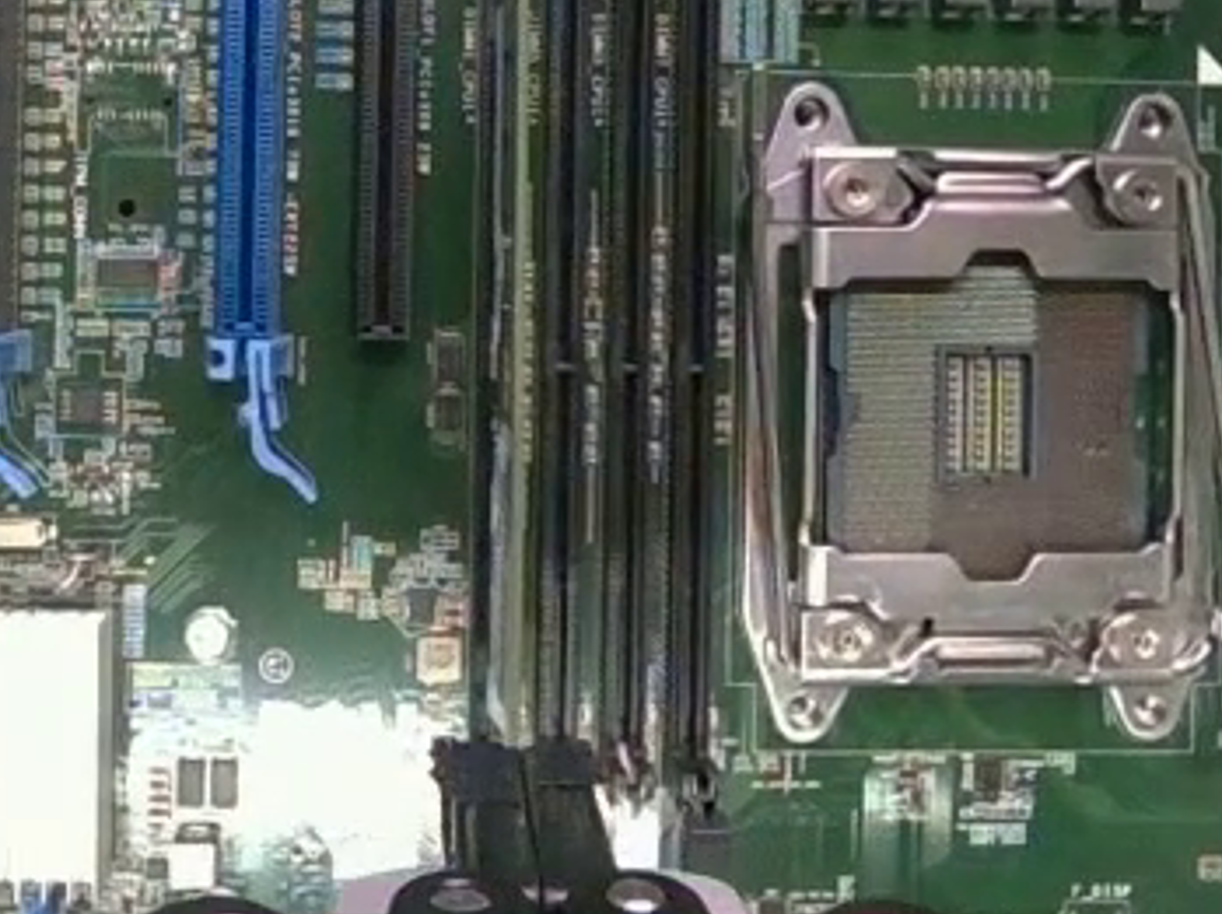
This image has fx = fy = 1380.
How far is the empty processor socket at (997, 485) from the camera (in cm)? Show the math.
Real span ~ 8.4 cm
Endpoints: (997, 148), (997, 681)
Span in pixels = 681 - 148 = 533 px
Depth = focal length * real span / span in pixels = 1380 * 8.4 / 533 = 21.7 cm
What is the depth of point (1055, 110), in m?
0.223
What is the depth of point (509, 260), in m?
0.218
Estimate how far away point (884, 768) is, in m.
0.220
